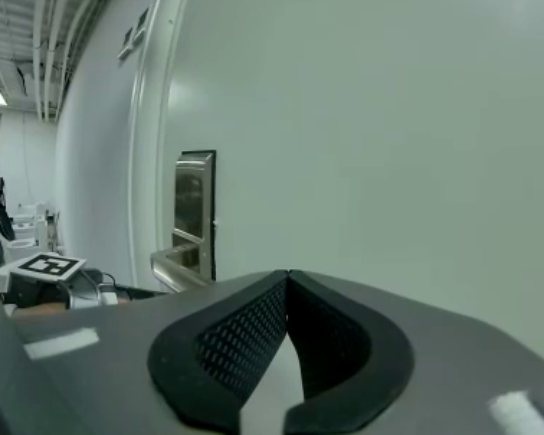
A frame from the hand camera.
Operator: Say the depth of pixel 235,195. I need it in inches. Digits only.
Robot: 8.7
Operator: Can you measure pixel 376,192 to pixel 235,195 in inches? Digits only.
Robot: 5.4
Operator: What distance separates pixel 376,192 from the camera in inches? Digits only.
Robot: 5.5
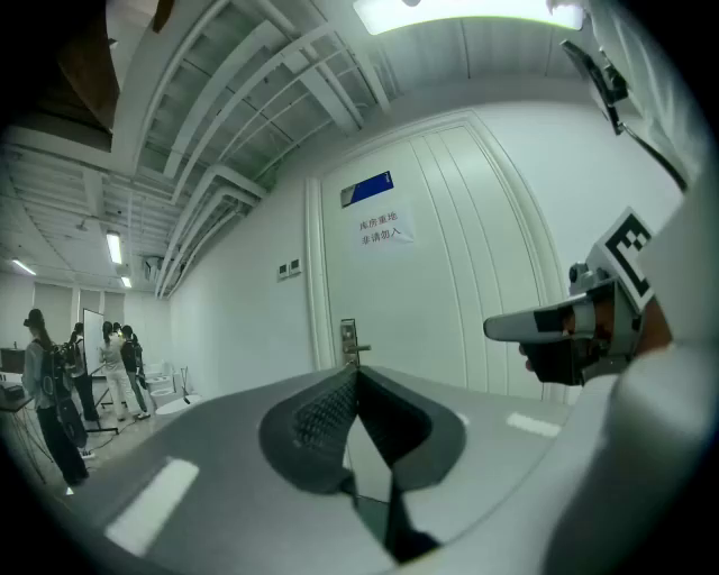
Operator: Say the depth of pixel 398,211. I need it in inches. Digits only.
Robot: 27.9
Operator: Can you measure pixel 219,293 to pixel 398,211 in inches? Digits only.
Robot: 69.2
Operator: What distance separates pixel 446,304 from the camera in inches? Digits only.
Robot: 23.2
